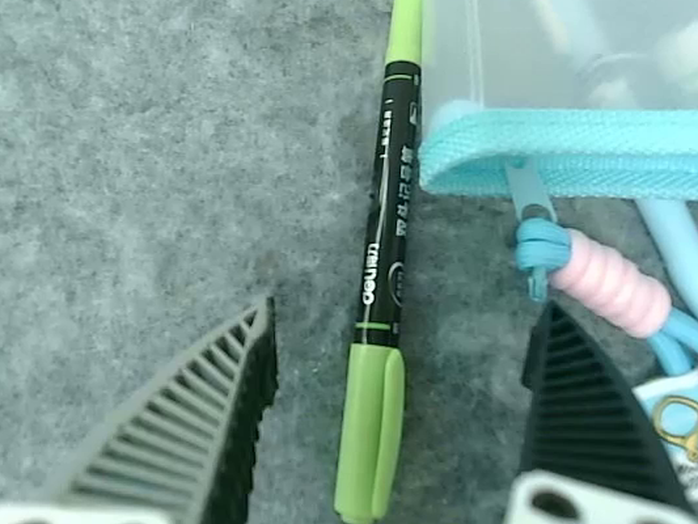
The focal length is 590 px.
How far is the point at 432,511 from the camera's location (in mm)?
142

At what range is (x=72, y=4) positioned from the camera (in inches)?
6.52

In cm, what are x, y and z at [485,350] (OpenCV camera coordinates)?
(3.4, 2.2, 14.9)

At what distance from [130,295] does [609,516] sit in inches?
4.68

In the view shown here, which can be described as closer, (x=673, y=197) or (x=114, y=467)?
(x=114, y=467)

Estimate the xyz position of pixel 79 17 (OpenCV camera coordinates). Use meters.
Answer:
(-0.076, -0.069, 0.165)

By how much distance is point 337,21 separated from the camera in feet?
0.539

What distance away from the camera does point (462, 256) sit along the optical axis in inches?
6.01

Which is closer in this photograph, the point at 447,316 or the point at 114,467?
the point at 114,467

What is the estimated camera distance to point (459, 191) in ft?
0.494

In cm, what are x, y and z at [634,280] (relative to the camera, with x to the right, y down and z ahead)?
(6.8, 0.5, 14.4)

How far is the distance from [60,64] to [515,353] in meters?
0.144

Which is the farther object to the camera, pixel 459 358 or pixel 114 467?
pixel 459 358

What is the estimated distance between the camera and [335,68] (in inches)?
6.37

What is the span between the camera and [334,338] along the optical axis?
148 millimetres

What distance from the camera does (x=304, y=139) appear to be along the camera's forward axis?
15.8cm

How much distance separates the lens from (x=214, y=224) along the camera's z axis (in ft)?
0.505

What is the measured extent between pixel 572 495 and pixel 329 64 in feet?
0.409

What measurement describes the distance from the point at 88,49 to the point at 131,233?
0.055 meters

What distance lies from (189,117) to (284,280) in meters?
0.052

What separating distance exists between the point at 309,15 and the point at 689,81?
10.3cm
